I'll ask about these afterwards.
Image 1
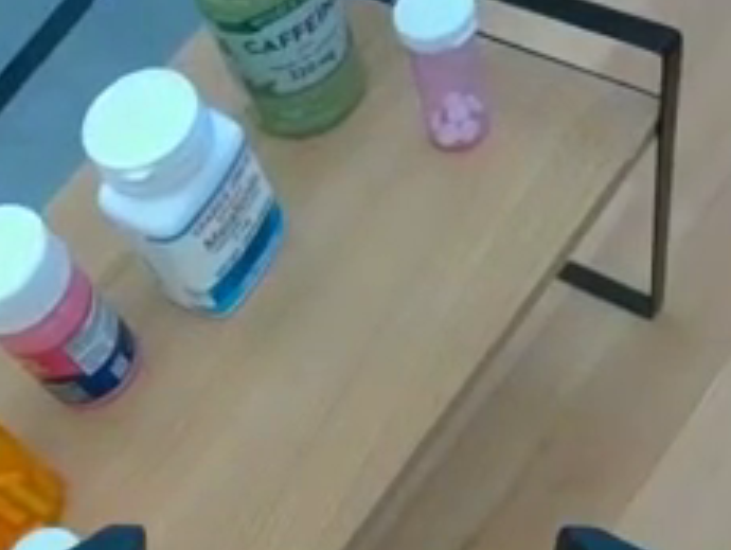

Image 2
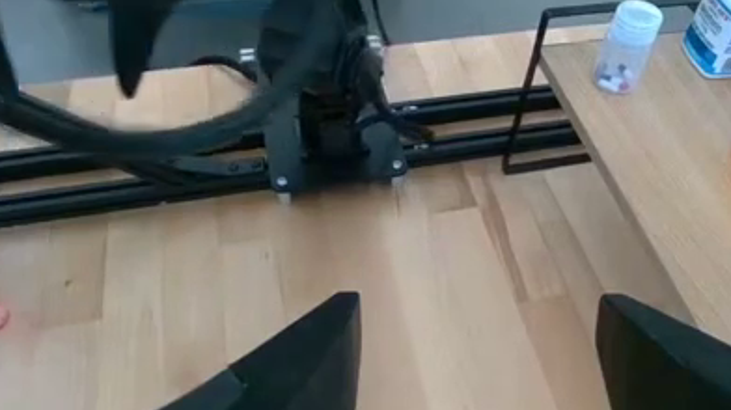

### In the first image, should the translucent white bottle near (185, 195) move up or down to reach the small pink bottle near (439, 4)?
up

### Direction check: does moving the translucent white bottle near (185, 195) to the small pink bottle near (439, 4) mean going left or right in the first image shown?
right

